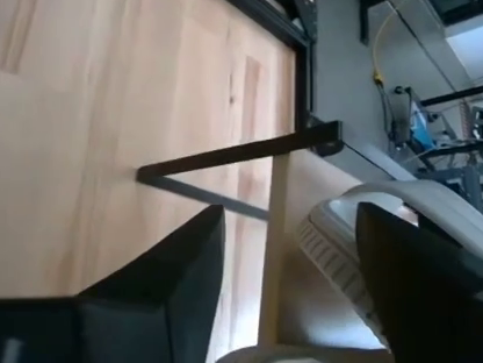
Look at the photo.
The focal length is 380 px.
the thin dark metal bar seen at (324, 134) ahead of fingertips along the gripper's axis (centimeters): 9.2
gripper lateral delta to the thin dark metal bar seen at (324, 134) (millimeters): right by 22
